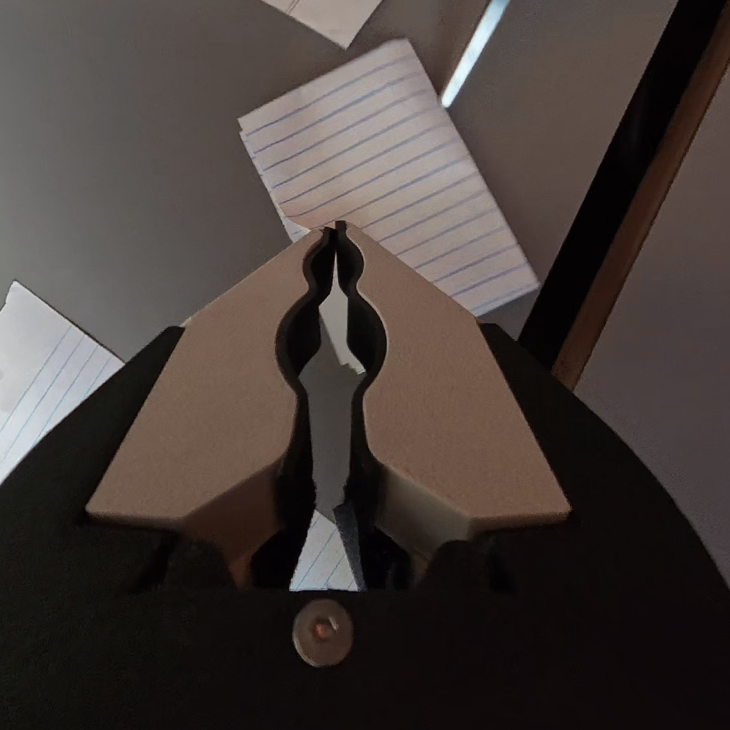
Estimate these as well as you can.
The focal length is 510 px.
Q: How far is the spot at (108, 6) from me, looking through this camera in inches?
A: 6.5
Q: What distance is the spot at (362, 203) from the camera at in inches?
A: 6.4
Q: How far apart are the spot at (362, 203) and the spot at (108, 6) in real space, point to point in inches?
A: 4.8
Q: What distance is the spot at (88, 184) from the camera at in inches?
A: 6.8
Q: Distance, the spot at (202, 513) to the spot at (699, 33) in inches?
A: 7.4
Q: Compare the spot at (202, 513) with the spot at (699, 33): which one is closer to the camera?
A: spot at (202, 513)
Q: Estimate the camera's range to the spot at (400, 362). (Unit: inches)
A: 3.5
